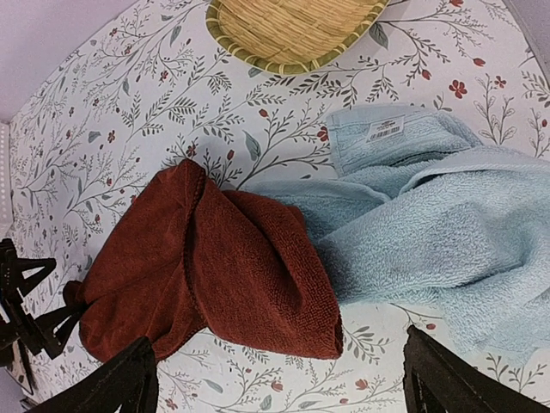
Direction check: does moving the cloth at pixel column 199, row 257 to the blue towel at pixel column 432, row 217 mean going left or right in the image?
Right
If we drive the gripper forward 7 cm, do the fingertips go past the point where they'd be even with the cloth at pixel column 199, row 257? Reply YES or NO.
NO
